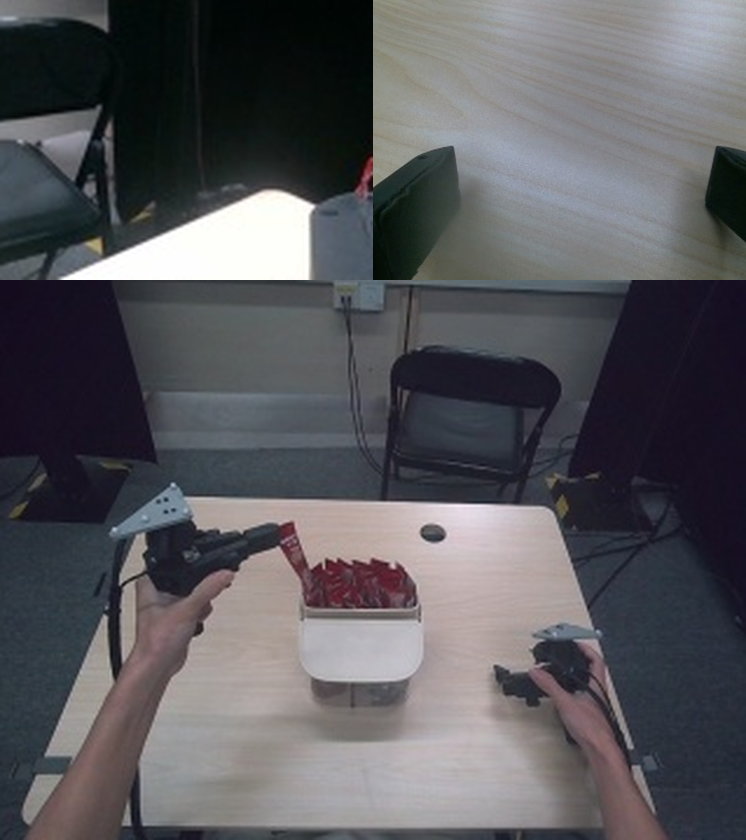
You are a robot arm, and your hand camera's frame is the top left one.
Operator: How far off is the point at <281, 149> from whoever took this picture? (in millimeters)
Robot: 1520mm
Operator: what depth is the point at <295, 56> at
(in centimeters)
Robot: 143.1cm
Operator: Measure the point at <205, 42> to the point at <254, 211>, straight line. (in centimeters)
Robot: 99.7cm
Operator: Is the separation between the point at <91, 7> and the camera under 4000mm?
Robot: yes
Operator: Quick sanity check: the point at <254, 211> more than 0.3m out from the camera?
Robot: yes
